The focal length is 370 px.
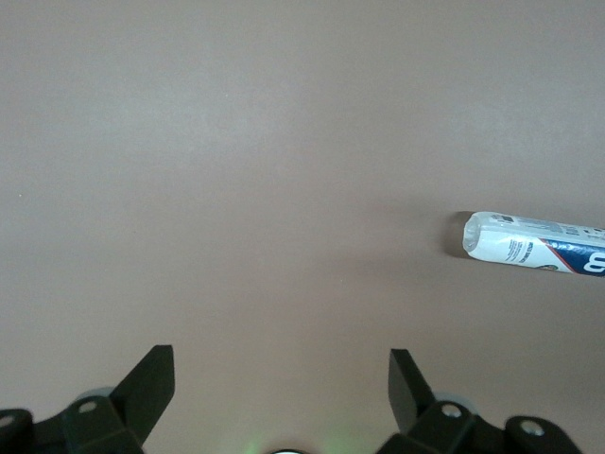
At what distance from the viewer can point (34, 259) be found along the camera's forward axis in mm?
626

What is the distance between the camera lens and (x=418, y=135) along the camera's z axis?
1.886ft

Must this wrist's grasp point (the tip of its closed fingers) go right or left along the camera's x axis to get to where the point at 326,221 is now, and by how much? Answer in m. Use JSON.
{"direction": "right", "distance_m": 0.045}

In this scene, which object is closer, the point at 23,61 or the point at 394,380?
the point at 394,380

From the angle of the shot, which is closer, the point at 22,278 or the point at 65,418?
the point at 65,418

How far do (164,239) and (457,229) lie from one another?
487mm

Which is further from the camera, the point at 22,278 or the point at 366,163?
the point at 22,278

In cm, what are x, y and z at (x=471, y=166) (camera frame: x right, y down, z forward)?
(26.5, -10.2, 58.3)

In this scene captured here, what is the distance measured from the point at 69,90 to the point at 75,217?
20.2cm

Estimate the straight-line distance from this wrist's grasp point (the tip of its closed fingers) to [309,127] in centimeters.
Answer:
46.9

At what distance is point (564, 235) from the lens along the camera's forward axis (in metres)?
0.535

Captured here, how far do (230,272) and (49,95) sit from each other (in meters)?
0.400

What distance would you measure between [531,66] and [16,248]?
887mm

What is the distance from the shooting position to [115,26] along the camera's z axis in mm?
551

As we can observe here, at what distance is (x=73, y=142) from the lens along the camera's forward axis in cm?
58.6

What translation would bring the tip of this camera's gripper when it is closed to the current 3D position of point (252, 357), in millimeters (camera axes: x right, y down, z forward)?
(-84, 163, 491)

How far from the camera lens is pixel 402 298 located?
0.629 m

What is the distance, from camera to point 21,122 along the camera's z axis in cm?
58.1

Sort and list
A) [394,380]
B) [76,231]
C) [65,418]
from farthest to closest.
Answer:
[76,231] → [394,380] → [65,418]

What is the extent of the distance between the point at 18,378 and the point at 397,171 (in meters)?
0.775

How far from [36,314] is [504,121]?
33.67 inches

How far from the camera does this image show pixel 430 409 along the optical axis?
109 millimetres

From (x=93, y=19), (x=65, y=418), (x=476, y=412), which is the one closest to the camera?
(x=65, y=418)

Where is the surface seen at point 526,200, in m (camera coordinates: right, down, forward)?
(0.359, -0.049, 0.592)

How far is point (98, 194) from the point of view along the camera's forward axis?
602 mm

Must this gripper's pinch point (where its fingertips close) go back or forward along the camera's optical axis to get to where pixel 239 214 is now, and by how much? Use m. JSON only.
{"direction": "forward", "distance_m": 0.440}

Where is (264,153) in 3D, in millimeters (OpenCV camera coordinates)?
(-66, -123, 584)
